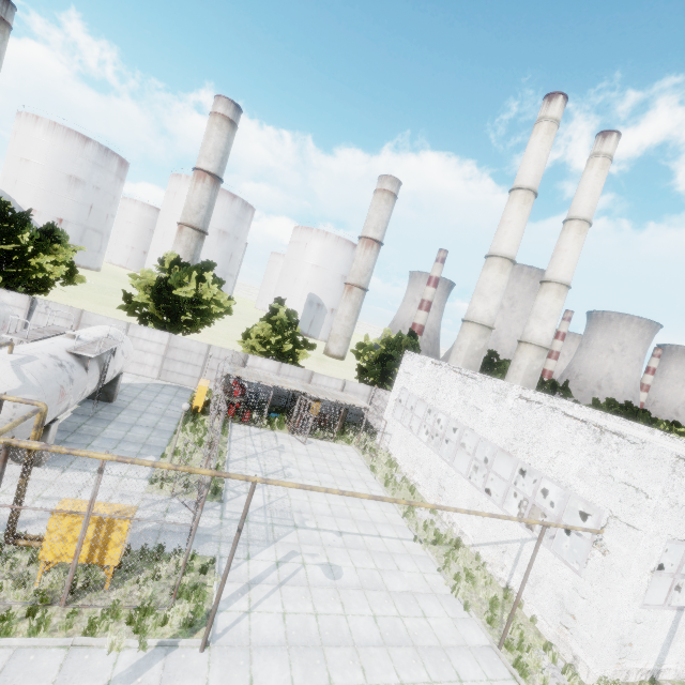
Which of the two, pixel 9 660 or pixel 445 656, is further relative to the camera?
pixel 445 656

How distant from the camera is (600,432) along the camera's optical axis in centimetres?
1266

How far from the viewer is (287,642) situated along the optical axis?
9.23m

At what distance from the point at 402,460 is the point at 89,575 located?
18.5m

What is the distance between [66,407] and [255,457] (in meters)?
9.00

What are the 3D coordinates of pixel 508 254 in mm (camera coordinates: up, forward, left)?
(7763, 30109, -14631)

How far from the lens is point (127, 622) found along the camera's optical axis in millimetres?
8352

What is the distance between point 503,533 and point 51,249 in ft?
109

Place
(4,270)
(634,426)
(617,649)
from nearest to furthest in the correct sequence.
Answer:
1. (617,649)
2. (4,270)
3. (634,426)

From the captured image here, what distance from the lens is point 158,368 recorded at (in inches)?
1037

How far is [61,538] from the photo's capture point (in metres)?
8.12

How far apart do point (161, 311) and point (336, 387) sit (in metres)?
15.8

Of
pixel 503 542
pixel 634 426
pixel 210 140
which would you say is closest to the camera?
pixel 503 542

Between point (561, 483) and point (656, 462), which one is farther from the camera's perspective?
point (561, 483)

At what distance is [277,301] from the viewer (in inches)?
1211

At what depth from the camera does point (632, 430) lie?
2995cm

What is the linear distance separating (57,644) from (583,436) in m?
16.8

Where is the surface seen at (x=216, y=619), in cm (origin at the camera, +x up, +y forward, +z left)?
(-747, 924, 339)

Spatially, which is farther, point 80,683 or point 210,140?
point 210,140

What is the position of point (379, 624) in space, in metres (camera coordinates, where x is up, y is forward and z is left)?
(-8.84, 10.73, -1.16)

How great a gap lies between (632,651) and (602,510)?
454 centimetres

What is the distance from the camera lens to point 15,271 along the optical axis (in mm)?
24094

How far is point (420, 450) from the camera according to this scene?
73.8 feet
